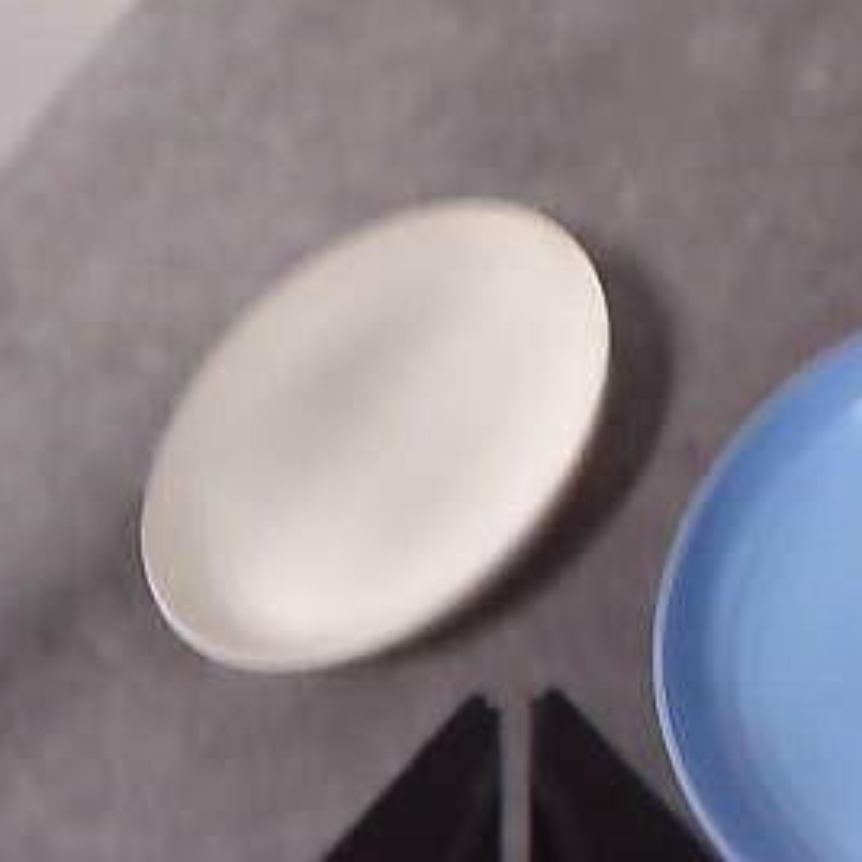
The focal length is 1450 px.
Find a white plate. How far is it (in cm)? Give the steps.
Location: (377, 432)
Opposite edges: (180, 634), (574, 240)
Span in pixels = √((574 − 180)² + (634 − 240)²) = 557 px
Physical span ≈ 19.5 cm
Distance = focal length × physical span / span in pixels = 1450 × 19.5 / 557 = 50.8 cm
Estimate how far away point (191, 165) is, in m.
0.747
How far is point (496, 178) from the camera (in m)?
0.614
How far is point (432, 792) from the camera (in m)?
0.102
